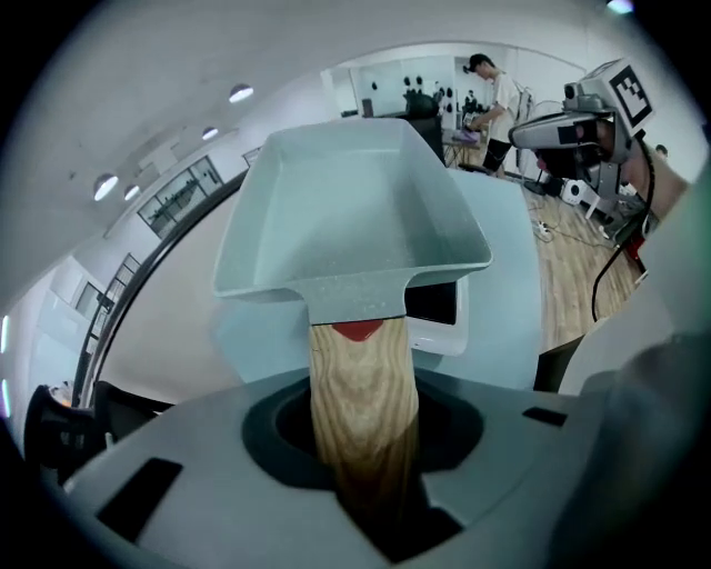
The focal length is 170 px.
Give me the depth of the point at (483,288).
~33.8cm
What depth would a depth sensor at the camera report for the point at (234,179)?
~40.4cm
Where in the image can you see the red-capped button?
no red-capped button visible
